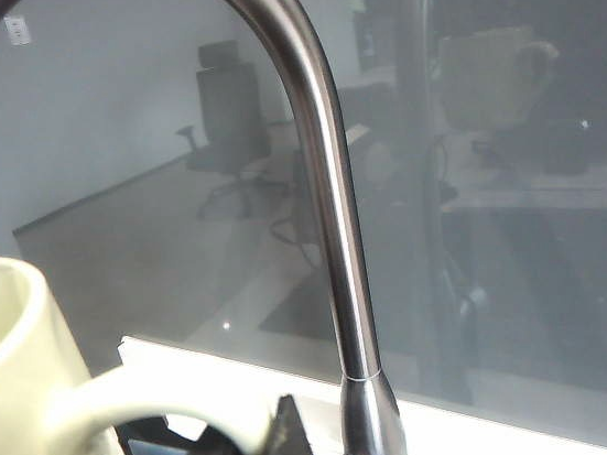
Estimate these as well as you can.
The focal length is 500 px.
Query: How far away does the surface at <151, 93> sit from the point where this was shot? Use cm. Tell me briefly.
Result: In camera coordinates, the surface at <151, 93> has a depth of 39.2cm.
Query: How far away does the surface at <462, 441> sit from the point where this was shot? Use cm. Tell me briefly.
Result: In camera coordinates, the surface at <462, 441> has a depth of 36.7cm.
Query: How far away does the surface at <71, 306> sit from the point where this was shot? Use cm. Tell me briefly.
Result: In camera coordinates, the surface at <71, 306> has a depth of 59.5cm.
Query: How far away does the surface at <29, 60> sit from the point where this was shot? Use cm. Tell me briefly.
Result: In camera coordinates, the surface at <29, 60> has a depth of 44.8cm.
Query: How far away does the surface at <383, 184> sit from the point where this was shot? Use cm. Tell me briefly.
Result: In camera coordinates, the surface at <383, 184> has a depth of 32.8cm.
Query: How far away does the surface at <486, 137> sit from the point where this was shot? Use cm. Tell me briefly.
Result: In camera coordinates, the surface at <486, 137> has a depth of 28.4cm.
